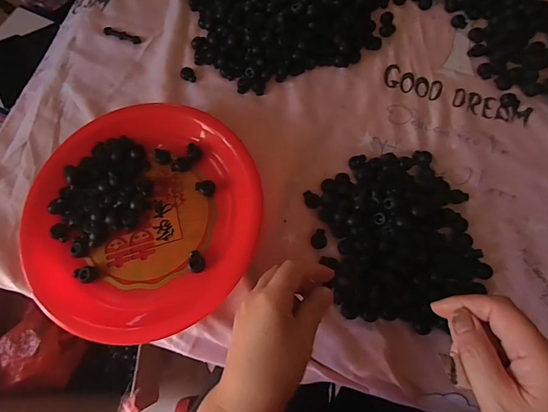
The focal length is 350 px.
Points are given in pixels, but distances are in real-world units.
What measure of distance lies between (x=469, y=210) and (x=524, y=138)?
129mm

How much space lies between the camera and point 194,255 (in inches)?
14.32

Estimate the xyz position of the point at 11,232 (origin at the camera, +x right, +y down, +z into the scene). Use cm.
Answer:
(-30.3, 3.1, 37.5)

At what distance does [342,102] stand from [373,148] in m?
0.07

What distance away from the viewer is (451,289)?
0.40 metres

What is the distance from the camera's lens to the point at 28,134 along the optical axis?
15.95 inches

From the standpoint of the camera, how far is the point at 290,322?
29.3cm

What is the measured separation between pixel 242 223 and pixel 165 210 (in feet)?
0.29

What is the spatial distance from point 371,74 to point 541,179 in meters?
0.24

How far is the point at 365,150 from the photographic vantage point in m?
0.45

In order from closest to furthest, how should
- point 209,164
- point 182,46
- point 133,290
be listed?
point 133,290
point 209,164
point 182,46

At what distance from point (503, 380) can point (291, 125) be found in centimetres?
31.7

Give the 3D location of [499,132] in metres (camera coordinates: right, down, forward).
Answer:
(0.289, -0.098, 0.475)

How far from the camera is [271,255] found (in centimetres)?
41.0

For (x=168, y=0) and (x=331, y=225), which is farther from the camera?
(x=168, y=0)

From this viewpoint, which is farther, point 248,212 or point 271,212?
point 271,212

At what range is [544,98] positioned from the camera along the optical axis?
0.49 metres

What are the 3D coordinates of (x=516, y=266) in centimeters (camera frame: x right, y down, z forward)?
(27.3, 6.6, 43.6)

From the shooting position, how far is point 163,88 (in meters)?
0.44

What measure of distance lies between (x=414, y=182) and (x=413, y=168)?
2.0 cm

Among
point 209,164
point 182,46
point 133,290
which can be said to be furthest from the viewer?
point 182,46

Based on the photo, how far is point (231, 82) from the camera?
0.46 metres

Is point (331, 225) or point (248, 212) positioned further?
point (331, 225)
